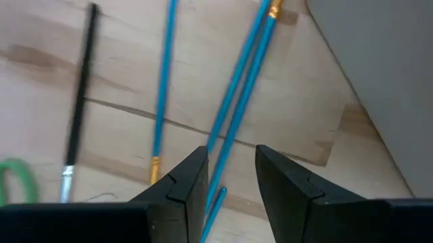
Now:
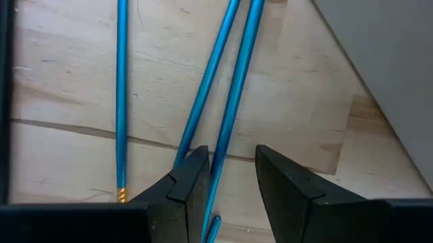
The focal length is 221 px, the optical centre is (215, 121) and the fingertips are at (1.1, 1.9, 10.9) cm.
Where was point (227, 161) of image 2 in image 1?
[236, 145]
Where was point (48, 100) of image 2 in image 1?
[111, 86]
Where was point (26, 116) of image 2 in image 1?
[95, 97]
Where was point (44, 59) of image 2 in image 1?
[112, 57]
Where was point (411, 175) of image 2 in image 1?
[392, 173]
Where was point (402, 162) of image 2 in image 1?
[385, 161]
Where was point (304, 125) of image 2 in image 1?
[301, 124]
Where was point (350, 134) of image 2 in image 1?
[341, 134]
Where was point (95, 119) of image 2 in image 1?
[143, 103]
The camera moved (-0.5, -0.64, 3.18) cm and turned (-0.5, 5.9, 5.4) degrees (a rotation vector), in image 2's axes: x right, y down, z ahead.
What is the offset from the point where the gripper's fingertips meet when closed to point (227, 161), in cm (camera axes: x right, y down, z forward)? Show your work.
Same point in image 1: (236, 145)
Lens distortion: small
Corrected for the turn = (236, 145) rotated by (0.5, -5.9, -5.4) degrees = (215, 142)
Shift in y = 142 - 161 = -19 px
Pixels from centre = 142 - 121 = 21 px
Depth = (focal length * move down - pixels from centre * move ahead) / shift = (221 * (-0.64) - 21 * 3.18) / (-19) = (-141.44 - 66.78) / (-19) = -208.22 / (-19) = 11.0 cm
Right of the camera = (x - centre x) * depth / focal length = (227 - 215) * 11.0 / 221 = 0.6 cm
Down from the camera = (y - centre y) * depth / focal length = (161 - 121) * 11.0 / 221 = 2.0 cm
Offset = (right, down, depth) - fingertips = (0.6, 2.0, 11.0) - (1.1, 1.9, 10.9) = (-0.5, 0.1, 0.1) cm
Would closing now pinch that exact spot? yes
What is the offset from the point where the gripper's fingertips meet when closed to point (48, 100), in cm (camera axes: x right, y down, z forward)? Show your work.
Same point in image 1: (111, 86)
Lens distortion: small
Corrected for the turn = (111, 86) rotated by (0.5, -5.9, -5.4) degrees = (78, 94)
Shift in x = 78 - 48 = 30 px
Pixels from centre = 78 - 215 = -137 px
Depth = (focal length * move right - pixels from centre * move ahead) / shift = (221 * (-0.5) - (-137) * 3.18) / 30 = (-110.5 - (-435.66)) / 30 = 325.16 / 30 = 10.8 cm
Right of the camera: about -8.3 cm
Down from the camera: about -1.1 cm
Offset = (right, down, depth) - fingertips = (-8.3, -1.1, 10.8) - (1.1, 1.9, 10.9) = (-9.4, -3.0, -0.1) cm
Would closing now pinch that exact spot? no
